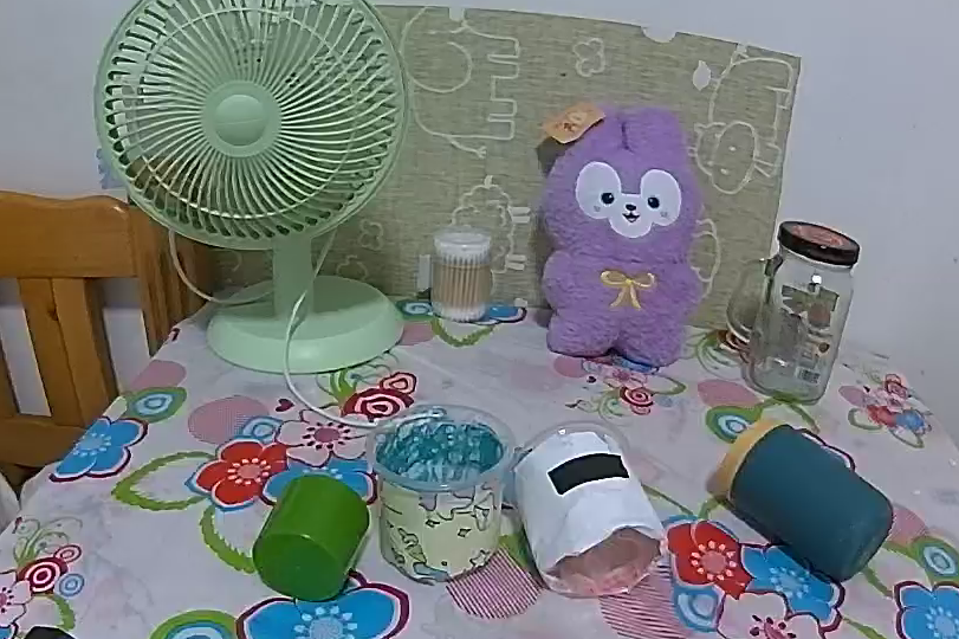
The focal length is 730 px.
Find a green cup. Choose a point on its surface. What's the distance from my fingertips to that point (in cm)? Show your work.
Where the fingertips would meet: at (382, 617), depth ≈ 13.1 cm
Green cup: at (312, 537), depth ≈ 35.5 cm
Ahead = object depth - fingertip depth = 35.5 - 13.1 = 22.4 cm
Right of the fingertips ≈ -3.4 cm
Down from the fingertips ≈ 1.9 cm
Total distance = √(ahead² + right² + down²) = √(22.4² + (-3.4)² + 1.9²) = 22.7 cm
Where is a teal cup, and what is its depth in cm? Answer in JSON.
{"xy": [809, 508], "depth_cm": 37.6}
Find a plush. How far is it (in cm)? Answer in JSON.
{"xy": [626, 236], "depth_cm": 56.0}
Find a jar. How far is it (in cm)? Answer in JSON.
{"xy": [803, 312], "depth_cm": 51.4}
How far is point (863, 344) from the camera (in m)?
0.656
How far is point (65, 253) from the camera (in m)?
0.712
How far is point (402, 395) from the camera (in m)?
0.559
